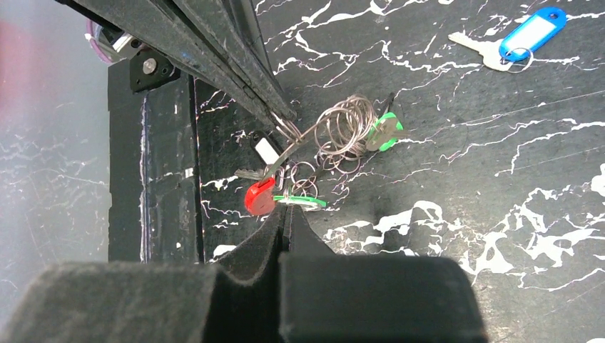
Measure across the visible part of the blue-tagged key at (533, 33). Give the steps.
True size: about 2.1 cm
Edge pixels: (523, 22), (542, 44)
Size in the image = sqrt((542 - 523)^2 + (44 - 22)^2) = 29 px
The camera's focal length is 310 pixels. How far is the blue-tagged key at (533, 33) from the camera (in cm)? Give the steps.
Distance = focal length * true size / size in the image = 310 * 2.1 / 29 = 22.4 cm
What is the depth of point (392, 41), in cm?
26.7
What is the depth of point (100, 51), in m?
0.412
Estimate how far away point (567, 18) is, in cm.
22.2
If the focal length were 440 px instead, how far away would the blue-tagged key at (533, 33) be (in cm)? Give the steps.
Distance = focal length * true size / size in the image = 440 * 2.1 / 29 = 31.9 cm
